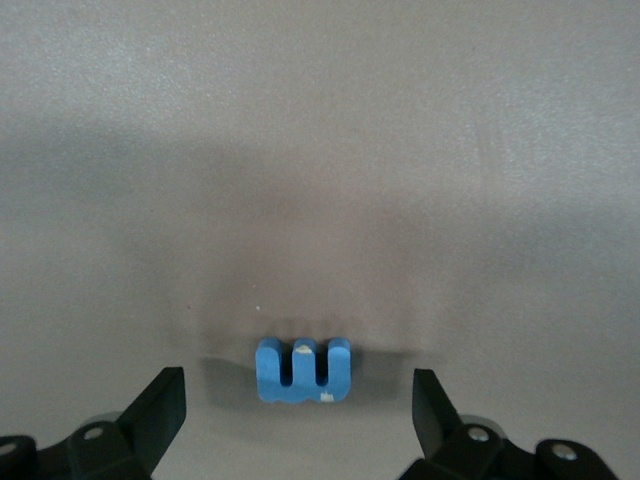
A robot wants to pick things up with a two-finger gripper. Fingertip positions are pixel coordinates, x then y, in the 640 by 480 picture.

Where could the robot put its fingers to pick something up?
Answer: [[303, 314], [305, 415]]

